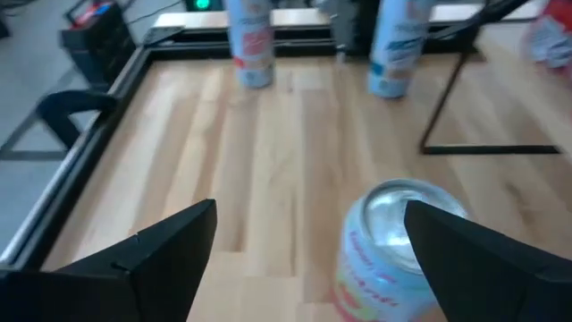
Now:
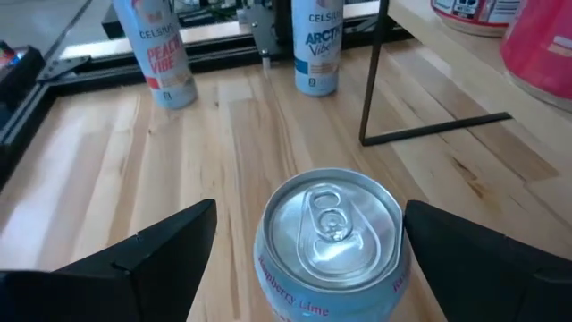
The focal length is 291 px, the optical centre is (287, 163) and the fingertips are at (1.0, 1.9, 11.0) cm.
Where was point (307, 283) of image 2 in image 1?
[385, 259]
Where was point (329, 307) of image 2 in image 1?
[395, 278]
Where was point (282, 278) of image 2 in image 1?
[370, 251]
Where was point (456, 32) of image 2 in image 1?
[539, 78]
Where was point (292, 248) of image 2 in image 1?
[376, 232]
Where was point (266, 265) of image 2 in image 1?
[358, 238]
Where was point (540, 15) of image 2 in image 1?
out of view
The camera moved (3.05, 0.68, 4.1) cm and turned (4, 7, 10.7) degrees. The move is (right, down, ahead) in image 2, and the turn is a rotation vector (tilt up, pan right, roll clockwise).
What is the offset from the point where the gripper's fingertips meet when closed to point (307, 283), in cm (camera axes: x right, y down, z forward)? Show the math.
Same point in image 1: (385, 259)
Lens distortion: small
Corrected for the turn = (385, 259) rotated by (-4, -7, -10.7) degrees = (366, 261)
Disparity in x = 366 - 307 = 59 px
Pixels from centre = 366 - 287 = 79 px
Depth = (focal length * move right - pixels from centre * move ahead) / disparity = (291 * 3.05 - 79 * 4.1) / 59 = (887.55 - 323.9) / 59 = 563.65 / 59 = 9.6 cm
Right of the camera = (x - centre x) * depth / focal length = (307 - 287) * 9.6 / 291 = 0.7 cm
Down from the camera = (y - centre y) * depth / focal length = (283 - 163) * 9.6 / 291 = 4.0 cm
Offset = (right, down, depth) - fingertips = (0.7, 4.0, 9.6) - (1.0, 1.9, 11.0) = (-0.3, 2.1, -1.4) cm
If I closed now, would that point be between the fingertips? maybe
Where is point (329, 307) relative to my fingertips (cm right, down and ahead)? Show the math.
Same point in image 1: (395, 278)
Lens distortion: small
Corrected for the turn = (395, 278) rotated by (-4, -7, -10.7) degrees = (379, 278)
Disparity in x = 379 - 329 = 50 px
Pixels from centre = 379 - 287 = 92 px
Depth = (focal length * move right - pixels from centre * move ahead) / disparity = (291 * 3.05 - 92 * 4.1) / 50 = (887.55 - 377.2) / 50 = 510.35 / 50 = 10.2 cm
Right of the camera = (x - centre x) * depth / focal length = (329 - 287) * 10.2 / 291 = 1.5 cm
Down from the camera = (y - centre y) * depth / focal length = (307 - 163) * 10.2 / 291 = 5.0 cm
Offset = (right, down, depth) - fingertips = (1.5, 5.0, 10.2) - (1.0, 1.9, 11.0) = (0.5, 3.1, -0.8) cm
If I closed now, would that point be between the fingertips? no
